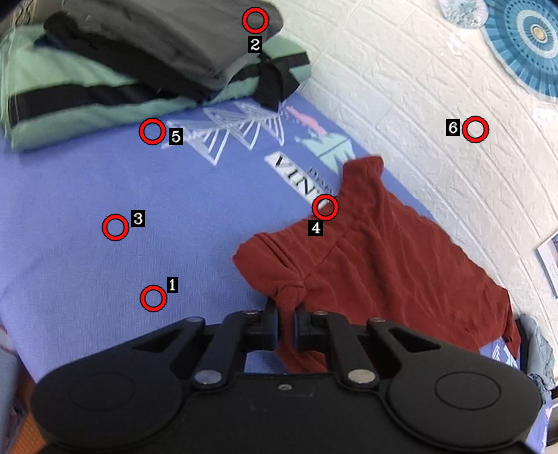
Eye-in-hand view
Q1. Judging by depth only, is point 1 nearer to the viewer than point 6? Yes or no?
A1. Yes.

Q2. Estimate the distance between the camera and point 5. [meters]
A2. From the lens, point 5 is about 0.230m away.

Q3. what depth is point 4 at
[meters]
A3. Looking through the camera, point 4 is about 0.280m away.

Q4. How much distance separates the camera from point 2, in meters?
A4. The camera's distance to point 2 comes out to 0.246m.

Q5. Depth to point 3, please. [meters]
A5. From the lens, point 3 is about 0.160m away.

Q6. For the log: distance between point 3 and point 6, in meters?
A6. The actual distance between point 3 and point 6 is close to 0.602m.

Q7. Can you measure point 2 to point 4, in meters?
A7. In the real scene, point 2 and point 4 are separated by 0.263m, point to point.

